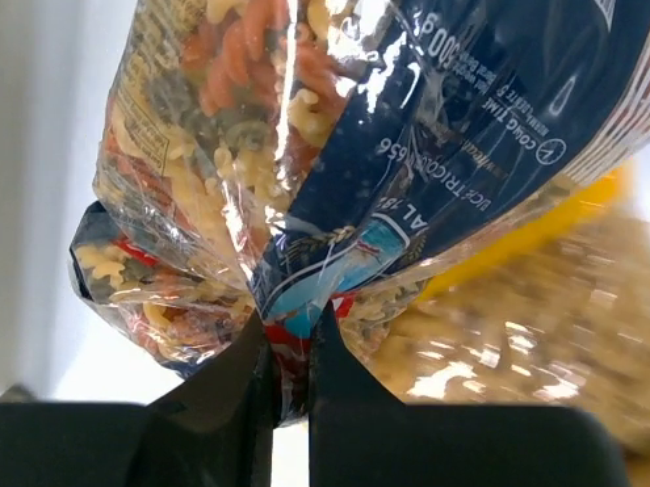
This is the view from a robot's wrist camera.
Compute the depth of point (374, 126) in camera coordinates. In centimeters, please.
10.3 cm

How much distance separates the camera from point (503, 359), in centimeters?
18.9 cm

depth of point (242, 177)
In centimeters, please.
11.3 cm

